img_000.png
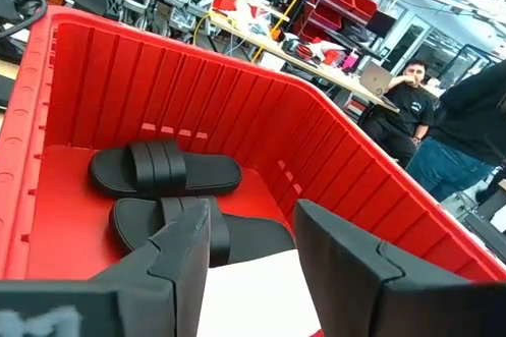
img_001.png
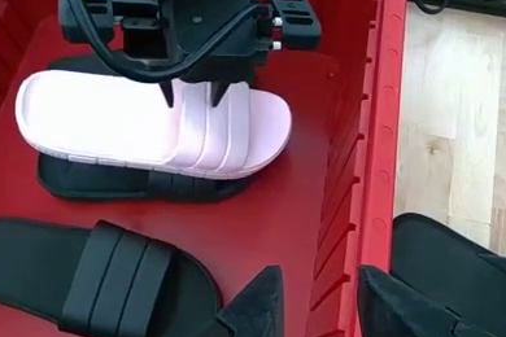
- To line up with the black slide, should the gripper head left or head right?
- left
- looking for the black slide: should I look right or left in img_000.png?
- left
